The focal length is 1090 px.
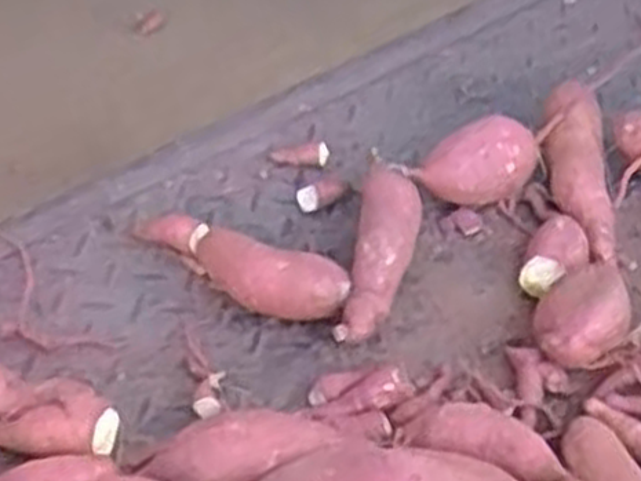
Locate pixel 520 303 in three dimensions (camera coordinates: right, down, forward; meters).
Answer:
(0.143, 0.045, 0.771)

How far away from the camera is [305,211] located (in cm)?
87.2

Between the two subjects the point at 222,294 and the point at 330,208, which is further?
the point at 330,208

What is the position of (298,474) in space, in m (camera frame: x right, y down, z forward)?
(-0.012, 0.130, 0.600)

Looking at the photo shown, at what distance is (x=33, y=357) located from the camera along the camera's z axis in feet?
2.558

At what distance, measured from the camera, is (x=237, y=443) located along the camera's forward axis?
24.99 inches

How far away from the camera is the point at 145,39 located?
261.8cm

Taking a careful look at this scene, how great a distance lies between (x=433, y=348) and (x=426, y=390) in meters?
0.050

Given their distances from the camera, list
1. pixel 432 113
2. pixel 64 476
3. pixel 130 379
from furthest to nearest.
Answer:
pixel 432 113
pixel 130 379
pixel 64 476

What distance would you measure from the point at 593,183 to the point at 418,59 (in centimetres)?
28.2

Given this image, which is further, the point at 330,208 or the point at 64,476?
the point at 330,208

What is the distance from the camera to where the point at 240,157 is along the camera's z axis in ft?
3.060

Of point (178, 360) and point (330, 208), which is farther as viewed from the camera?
point (330, 208)

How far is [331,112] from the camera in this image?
0.972 metres

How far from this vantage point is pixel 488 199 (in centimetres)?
84.0

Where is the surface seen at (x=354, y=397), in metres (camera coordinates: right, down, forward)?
(0.022, 0.101, 0.698)

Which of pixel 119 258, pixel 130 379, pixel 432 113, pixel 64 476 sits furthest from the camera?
pixel 432 113

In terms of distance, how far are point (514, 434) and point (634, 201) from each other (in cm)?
28.6

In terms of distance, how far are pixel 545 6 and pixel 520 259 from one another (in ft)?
1.292

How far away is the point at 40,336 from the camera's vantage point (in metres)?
0.789

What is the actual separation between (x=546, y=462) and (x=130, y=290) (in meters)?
0.352

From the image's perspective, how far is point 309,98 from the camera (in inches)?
39.50

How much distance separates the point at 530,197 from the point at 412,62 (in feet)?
0.765
